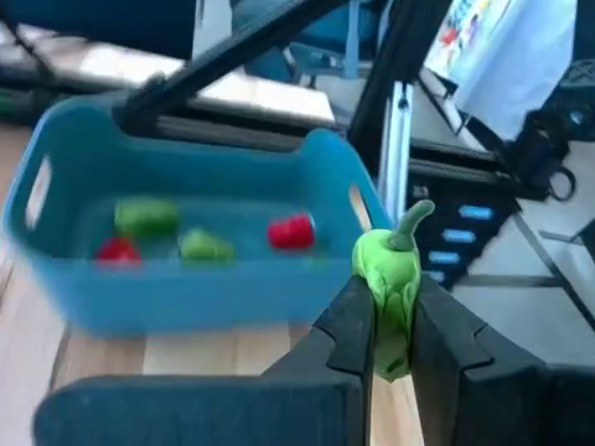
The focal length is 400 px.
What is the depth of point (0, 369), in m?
0.206
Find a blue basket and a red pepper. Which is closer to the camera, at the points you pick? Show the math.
Blue basket: pixel (234, 186), depth ≈ 33.0 cm
Red pepper: pixel (119, 252), depth ≈ 26.6 cm
Compare the depths: 26.6 < 33.0
Closer to the camera: red pepper
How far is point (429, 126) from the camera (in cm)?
283.4
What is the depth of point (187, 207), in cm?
31.9
